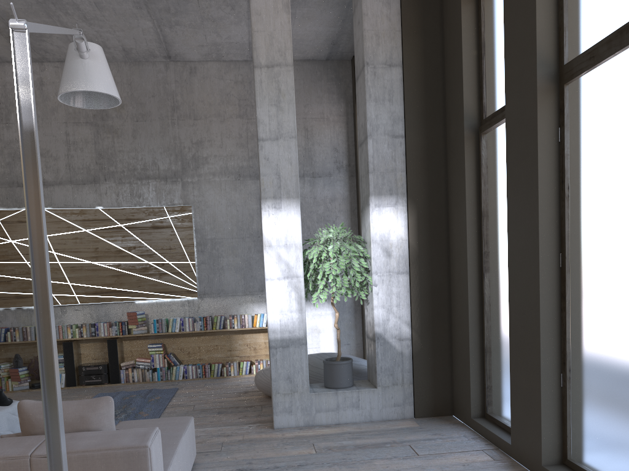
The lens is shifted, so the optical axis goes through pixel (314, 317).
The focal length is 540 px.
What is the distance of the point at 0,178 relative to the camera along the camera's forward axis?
27.8ft

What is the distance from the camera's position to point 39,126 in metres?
8.47

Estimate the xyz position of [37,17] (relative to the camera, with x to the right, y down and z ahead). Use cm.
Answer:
(-359, -388, 698)

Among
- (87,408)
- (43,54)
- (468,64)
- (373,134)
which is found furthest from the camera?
(43,54)

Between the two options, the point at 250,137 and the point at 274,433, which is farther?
the point at 250,137

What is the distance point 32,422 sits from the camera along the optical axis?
3.18 m

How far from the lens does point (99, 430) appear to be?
3.24 m

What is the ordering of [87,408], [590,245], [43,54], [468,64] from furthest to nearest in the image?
[43,54] > [468,64] > [590,245] > [87,408]

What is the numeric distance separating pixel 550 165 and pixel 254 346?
6.06m

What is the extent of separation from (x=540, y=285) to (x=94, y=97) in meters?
3.59

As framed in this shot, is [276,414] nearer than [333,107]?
Yes

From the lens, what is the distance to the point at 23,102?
216 cm

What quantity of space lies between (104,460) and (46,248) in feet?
4.15

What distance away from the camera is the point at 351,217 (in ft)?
29.9

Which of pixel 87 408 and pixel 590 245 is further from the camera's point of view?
pixel 590 245

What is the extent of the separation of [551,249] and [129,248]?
265 inches

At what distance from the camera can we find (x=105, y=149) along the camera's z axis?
8.61 metres

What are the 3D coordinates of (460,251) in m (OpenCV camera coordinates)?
(1.50, -0.67, 5.52)

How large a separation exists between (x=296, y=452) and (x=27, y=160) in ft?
11.7

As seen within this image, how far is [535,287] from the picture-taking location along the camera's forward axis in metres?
4.08

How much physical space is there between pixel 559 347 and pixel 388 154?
108 inches

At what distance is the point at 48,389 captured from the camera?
224 centimetres

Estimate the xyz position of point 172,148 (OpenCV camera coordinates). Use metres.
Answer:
(-2.30, -2.73, 8.71)
